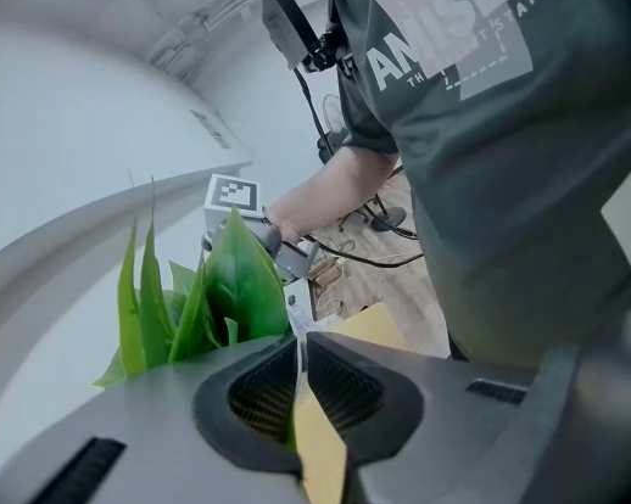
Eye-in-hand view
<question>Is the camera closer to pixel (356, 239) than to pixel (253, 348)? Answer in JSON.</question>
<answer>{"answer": false}</answer>
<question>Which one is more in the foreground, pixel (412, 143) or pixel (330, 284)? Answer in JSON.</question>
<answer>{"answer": "pixel (412, 143)"}</answer>
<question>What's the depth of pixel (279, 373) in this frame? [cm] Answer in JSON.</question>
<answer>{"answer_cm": 8.4}</answer>
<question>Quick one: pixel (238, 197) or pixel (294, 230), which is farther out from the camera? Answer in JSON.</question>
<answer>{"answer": "pixel (294, 230)"}</answer>
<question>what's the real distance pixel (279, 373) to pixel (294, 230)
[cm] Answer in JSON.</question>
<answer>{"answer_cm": 20.4}</answer>
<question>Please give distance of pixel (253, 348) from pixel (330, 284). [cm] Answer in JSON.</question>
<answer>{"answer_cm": 179.2}</answer>
